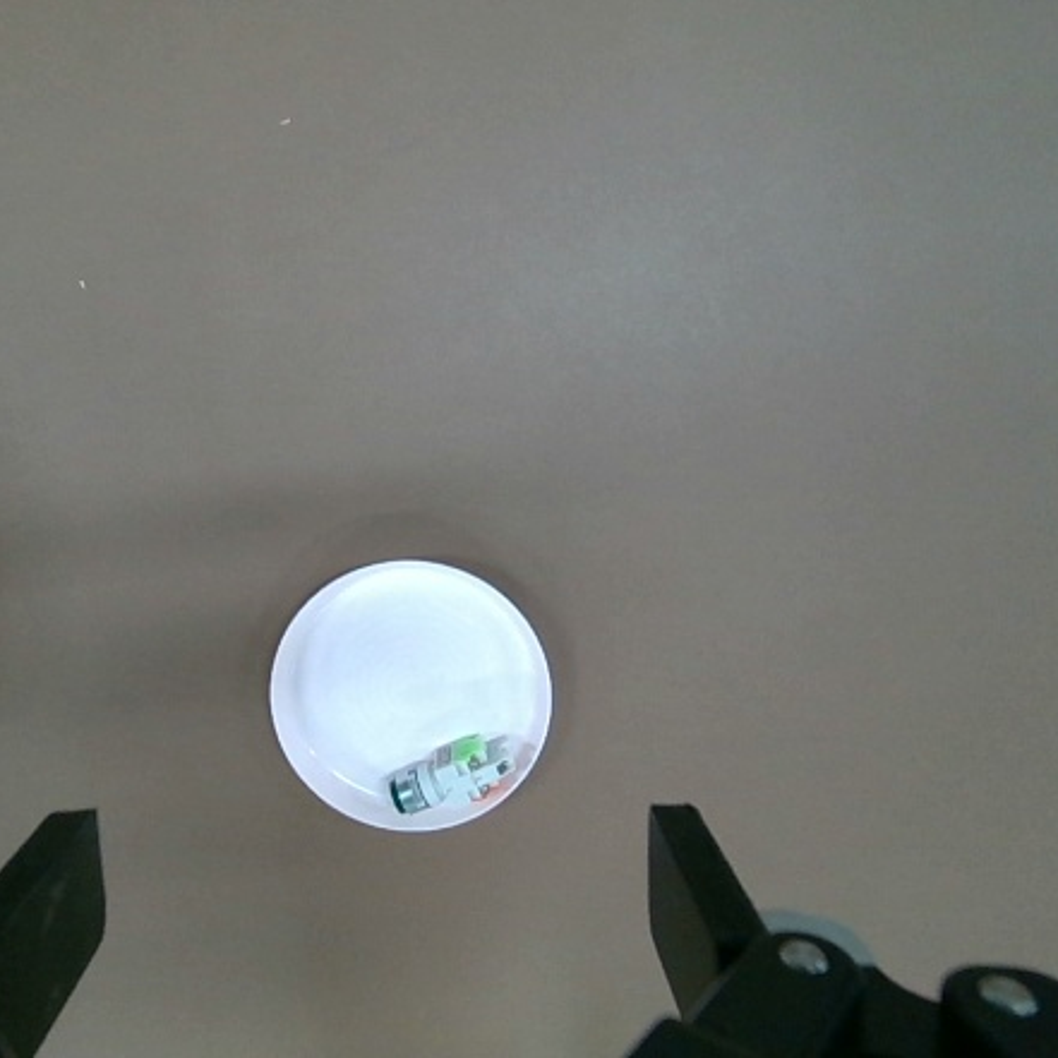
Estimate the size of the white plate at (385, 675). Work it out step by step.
Actual size ~ 18.3 cm
Opposite edges: (312, 596), (510, 795)
Size in pixels = sqrt((510 - 312)**2 + (795 - 596)**2) = 281 px
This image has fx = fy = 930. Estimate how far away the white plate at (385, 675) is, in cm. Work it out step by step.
Distance = focal length * actual size / size in pixels = 930 * 18.3 / 281 = 60.6 cm
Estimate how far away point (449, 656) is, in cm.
60.8
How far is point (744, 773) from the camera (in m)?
0.617
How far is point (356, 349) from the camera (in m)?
0.594
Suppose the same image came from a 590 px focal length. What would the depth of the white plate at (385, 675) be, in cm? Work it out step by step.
Distance = focal length * actual size / size in pixels = 590 * 18.3 / 281 = 38.4 cm
